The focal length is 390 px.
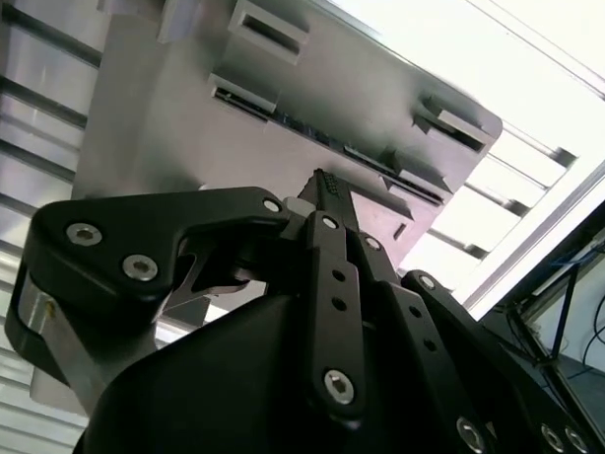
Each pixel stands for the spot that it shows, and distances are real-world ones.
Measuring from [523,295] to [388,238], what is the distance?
3.784 feet

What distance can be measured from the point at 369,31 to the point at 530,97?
0.324ft

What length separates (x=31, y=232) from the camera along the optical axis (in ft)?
0.240

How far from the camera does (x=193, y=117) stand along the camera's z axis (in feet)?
0.721

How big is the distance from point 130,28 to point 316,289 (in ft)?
0.602

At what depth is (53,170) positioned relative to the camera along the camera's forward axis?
0.246 meters

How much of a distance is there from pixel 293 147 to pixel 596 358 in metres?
1.609

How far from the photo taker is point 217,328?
0.075 metres

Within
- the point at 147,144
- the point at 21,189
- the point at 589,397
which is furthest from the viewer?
the point at 589,397

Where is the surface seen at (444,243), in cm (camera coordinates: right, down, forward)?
(9.8, 1.1, 27.0)

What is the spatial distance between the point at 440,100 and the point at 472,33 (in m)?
0.036

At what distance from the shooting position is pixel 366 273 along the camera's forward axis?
0.114 metres

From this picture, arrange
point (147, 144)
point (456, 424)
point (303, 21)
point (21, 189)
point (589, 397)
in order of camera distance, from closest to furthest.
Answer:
point (456, 424)
point (303, 21)
point (147, 144)
point (21, 189)
point (589, 397)

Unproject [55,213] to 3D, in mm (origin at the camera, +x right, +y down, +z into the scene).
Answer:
(-50, -3, 77)

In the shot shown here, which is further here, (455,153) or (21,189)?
(21,189)

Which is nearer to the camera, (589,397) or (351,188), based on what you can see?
(351,188)

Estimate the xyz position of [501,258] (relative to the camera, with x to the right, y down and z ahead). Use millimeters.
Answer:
(140, 22, 276)

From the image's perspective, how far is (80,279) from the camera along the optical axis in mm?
70

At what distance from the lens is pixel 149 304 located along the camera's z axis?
0.237ft

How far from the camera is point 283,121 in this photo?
20.1 cm

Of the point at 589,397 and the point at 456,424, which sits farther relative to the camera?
the point at 589,397

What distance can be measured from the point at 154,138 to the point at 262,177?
0.067m

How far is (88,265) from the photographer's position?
70mm
